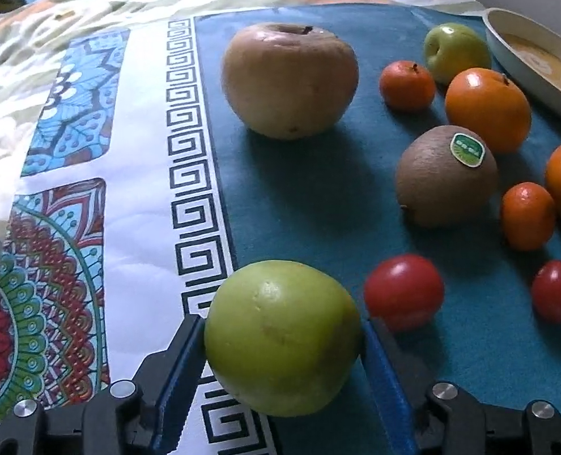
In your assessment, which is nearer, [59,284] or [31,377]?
[31,377]

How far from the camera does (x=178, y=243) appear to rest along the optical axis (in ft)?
0.52

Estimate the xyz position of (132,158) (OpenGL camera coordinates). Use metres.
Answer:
(-0.084, 0.040, -0.185)

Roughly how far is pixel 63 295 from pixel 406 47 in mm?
309

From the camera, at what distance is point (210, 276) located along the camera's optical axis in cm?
15.1

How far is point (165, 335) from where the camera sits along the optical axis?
13.5 cm

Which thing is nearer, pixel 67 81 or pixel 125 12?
pixel 67 81

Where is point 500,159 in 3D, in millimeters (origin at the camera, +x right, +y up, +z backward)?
(145, 46, -195)

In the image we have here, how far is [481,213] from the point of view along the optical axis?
172 millimetres

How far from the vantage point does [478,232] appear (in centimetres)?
16.6

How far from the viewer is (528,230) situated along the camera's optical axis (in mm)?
145

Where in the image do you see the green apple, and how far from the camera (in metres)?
(282, 335), 0.094 metres

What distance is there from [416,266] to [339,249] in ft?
0.13

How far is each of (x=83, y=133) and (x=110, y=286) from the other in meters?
0.11

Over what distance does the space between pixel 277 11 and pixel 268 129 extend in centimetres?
19.6

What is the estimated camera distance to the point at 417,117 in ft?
0.69

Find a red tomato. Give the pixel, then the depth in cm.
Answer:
[404, 291], 12.5 cm

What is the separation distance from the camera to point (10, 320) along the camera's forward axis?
128 mm

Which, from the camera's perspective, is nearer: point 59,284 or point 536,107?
point 59,284
